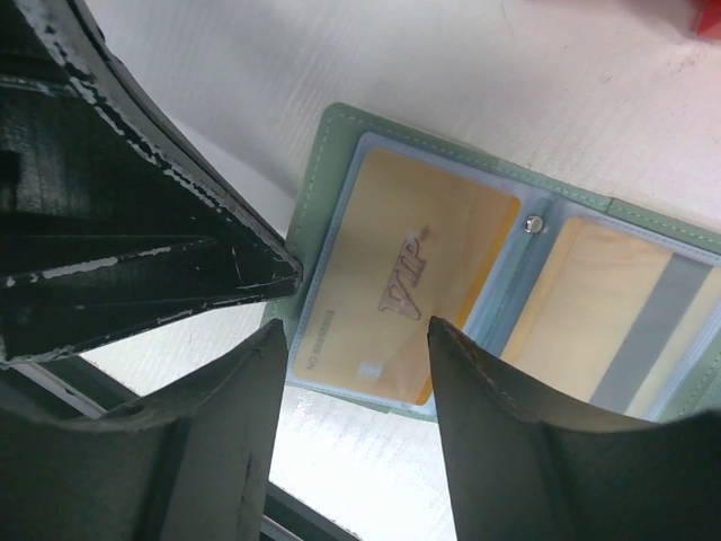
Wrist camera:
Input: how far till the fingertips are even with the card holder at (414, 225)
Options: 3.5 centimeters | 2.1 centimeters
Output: 3.5 centimeters
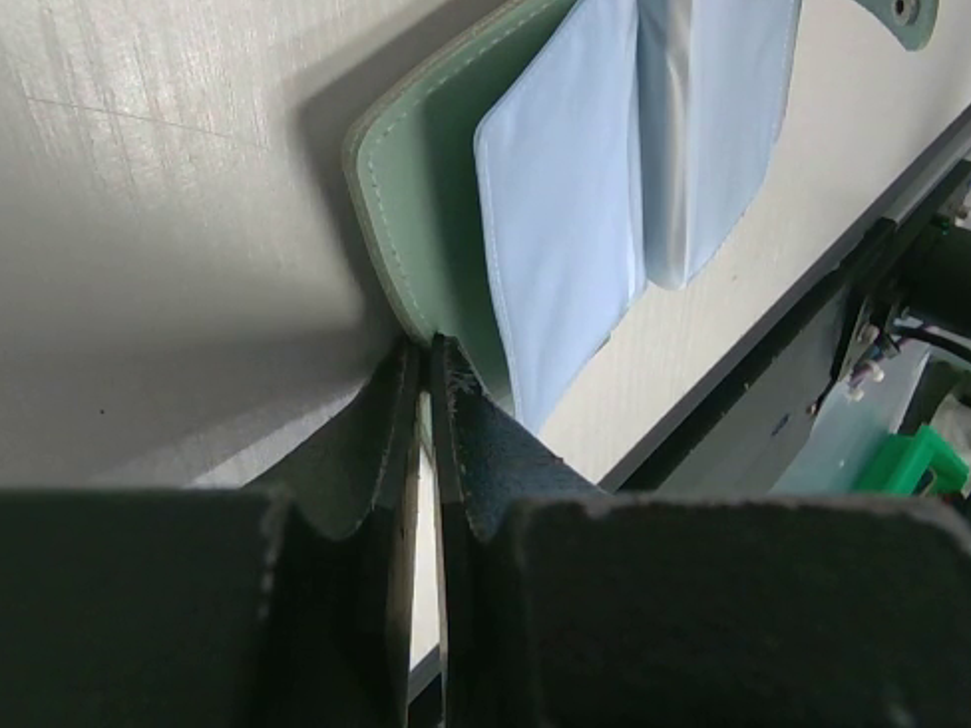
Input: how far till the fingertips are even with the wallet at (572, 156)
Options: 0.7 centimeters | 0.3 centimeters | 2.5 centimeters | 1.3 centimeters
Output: 2.5 centimeters
